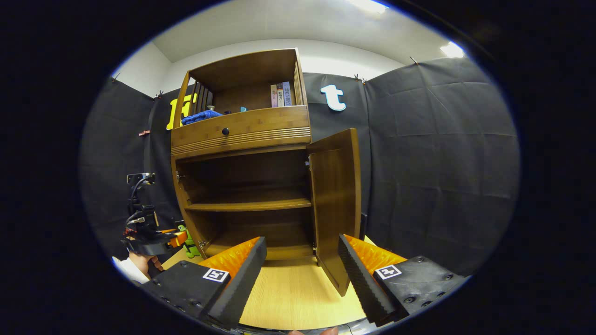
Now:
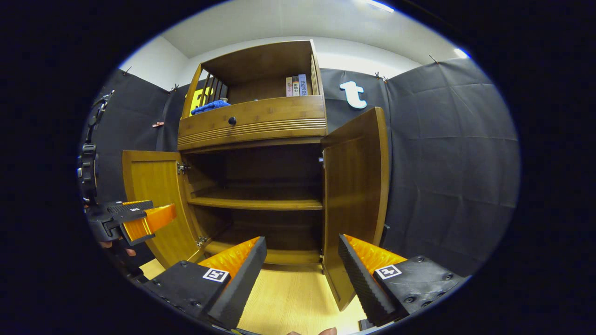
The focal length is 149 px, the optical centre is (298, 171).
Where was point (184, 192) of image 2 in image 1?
[181, 200]
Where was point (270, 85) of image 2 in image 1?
[255, 92]
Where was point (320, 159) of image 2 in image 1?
[306, 163]
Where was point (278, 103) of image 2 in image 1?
[267, 114]
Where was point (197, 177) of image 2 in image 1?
[192, 184]
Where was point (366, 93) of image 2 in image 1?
[345, 95]
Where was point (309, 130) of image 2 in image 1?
[296, 138]
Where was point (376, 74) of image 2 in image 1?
[355, 76]
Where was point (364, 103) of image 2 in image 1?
[343, 105]
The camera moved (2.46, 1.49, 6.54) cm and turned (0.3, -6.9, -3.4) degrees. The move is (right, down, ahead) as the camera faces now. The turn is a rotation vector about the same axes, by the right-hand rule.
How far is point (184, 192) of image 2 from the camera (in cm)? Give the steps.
Match in image 1: (181, 200)
Lens distortion: too large to triangulate
Depth ≈ 47.7 cm
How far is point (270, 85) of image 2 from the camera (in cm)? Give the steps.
Match in image 1: (255, 92)
Lens distortion: too large to triangulate
Depth ≈ 78.6 cm
